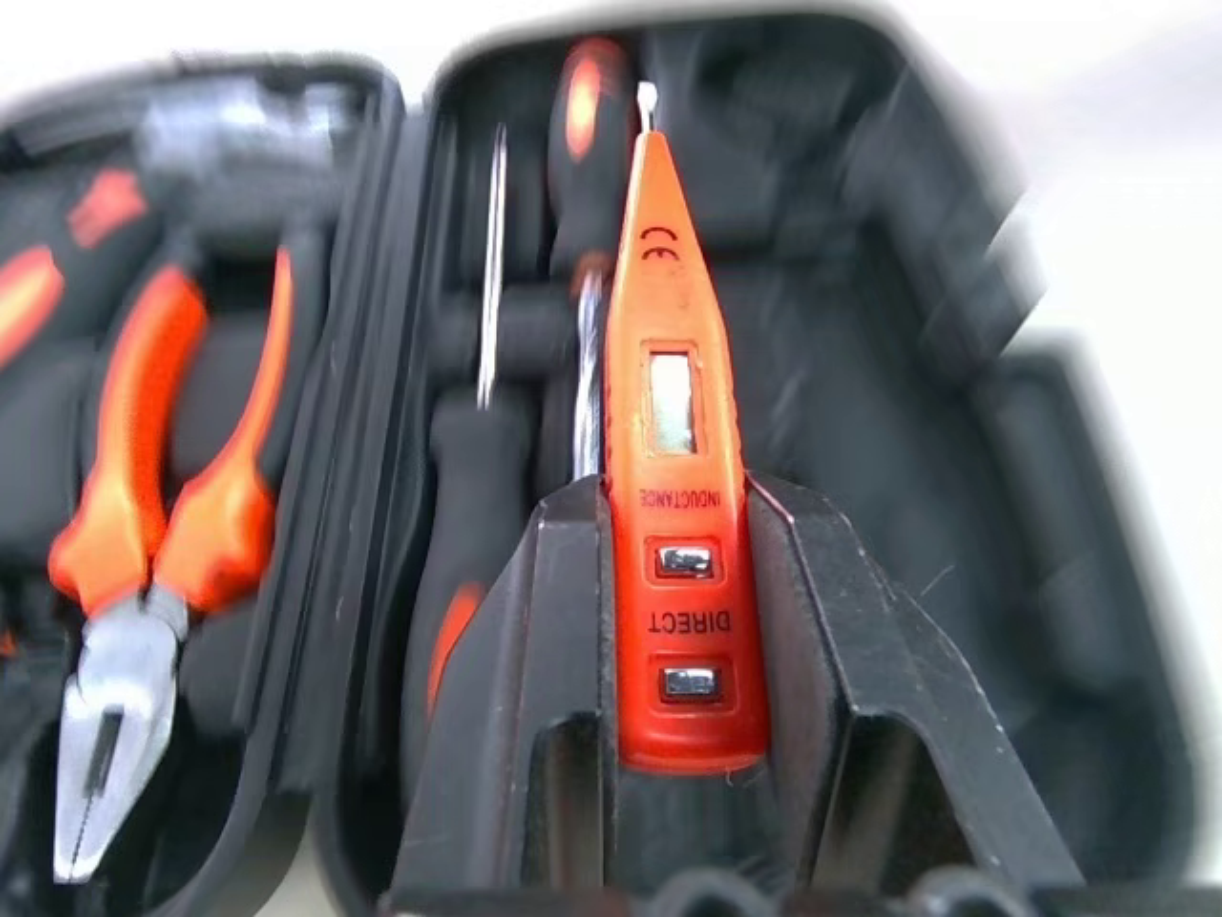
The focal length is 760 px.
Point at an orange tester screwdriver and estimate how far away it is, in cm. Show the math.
Position in the image: (673, 478)
Endpoints: (605, 456), (739, 448)
Apparent span = √((739 − 605)² + (456 − 448)²) = 134 px
Physical span ≈ 1.6 cm
Distance = focal length × physical span / apparent span = 760 × 1.6 / 134 = 9.1 cm
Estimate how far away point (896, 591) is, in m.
0.07
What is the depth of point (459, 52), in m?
0.23
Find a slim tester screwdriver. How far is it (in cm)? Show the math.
Position in the image: (669, 438)
Endpoints: (607, 450), (739, 444)
Apparent span = √((739 − 607)² + (450 − 444)²) = 132 px
Physical span ≈ 1.6 cm
Distance = focal length × physical span / apparent span = 760 × 1.6 / 132 = 9.2 cm
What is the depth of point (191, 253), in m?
0.20
